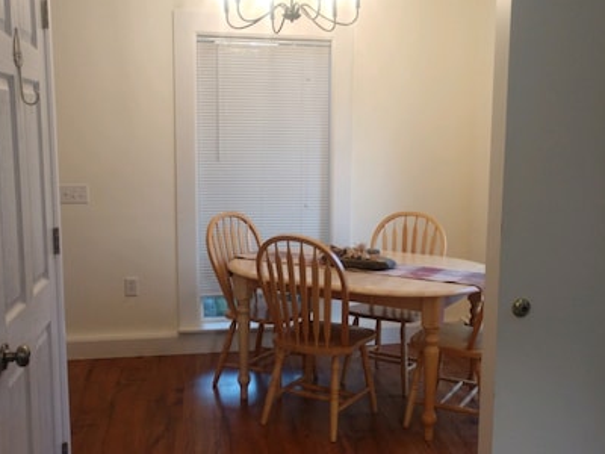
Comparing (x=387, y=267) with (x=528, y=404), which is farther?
(x=387, y=267)

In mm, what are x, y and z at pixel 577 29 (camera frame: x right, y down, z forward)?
(711, -512, 1807)

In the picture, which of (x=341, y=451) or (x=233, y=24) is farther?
(x=233, y=24)

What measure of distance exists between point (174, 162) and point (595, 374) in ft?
9.49

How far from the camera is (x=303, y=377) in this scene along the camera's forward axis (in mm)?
3729

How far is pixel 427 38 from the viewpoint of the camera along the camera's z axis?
4388 millimetres

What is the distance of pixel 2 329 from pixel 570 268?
142 cm

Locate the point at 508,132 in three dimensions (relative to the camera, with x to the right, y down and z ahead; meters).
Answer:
(0.54, -0.25, 1.82)

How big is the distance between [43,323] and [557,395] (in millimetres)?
1466

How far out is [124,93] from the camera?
4.15m

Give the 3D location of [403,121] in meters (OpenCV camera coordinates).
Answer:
(0.63, -0.66, 4.45)

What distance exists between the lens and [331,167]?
4397 mm

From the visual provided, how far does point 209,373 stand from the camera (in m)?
4.04

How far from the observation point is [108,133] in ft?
13.7

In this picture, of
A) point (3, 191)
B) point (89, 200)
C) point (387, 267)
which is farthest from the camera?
point (89, 200)

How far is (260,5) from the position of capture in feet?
13.7

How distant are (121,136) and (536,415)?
2.99 meters

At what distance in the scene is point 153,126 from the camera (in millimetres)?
4198

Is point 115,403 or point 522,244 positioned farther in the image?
point 115,403

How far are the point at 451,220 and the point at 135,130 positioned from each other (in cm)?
204

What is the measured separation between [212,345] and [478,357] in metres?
1.85

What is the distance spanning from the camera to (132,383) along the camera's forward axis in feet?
12.7

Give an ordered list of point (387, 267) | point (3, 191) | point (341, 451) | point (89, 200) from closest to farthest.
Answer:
point (3, 191), point (341, 451), point (387, 267), point (89, 200)
